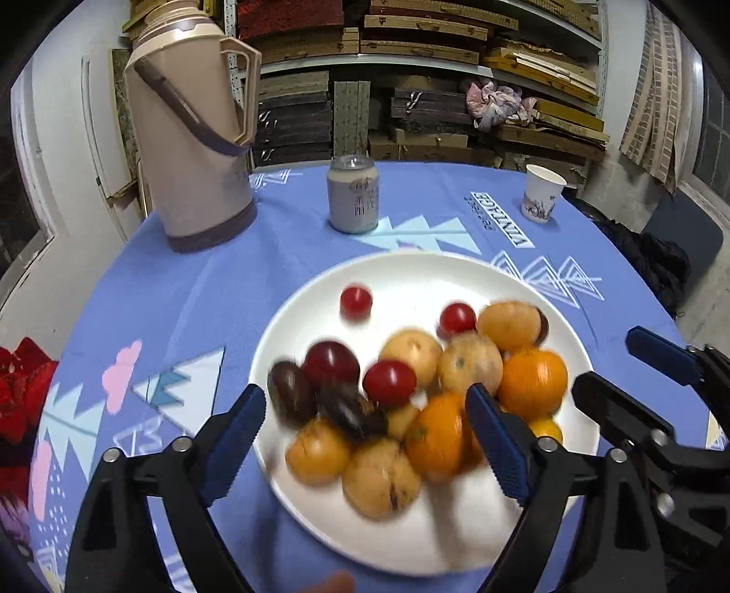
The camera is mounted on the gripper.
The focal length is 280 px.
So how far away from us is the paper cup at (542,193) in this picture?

About 35.6 cm.

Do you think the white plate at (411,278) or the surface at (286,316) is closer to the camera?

The surface at (286,316).

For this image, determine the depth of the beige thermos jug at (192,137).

About 23.7 cm.

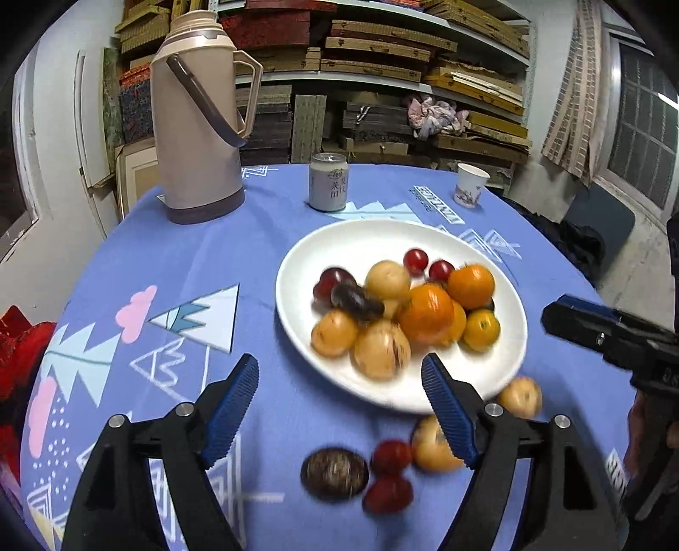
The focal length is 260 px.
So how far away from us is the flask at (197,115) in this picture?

About 27.6 cm.

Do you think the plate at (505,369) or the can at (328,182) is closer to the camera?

The plate.

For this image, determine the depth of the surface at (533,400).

About 16.0 cm.

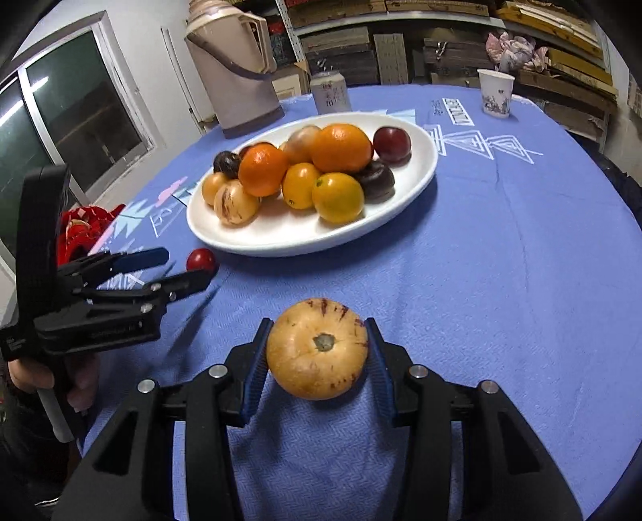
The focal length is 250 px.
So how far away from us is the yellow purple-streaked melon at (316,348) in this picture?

About 9.4 cm.

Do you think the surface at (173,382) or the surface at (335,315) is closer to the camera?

The surface at (335,315).

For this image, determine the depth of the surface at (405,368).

About 7.9 cm.

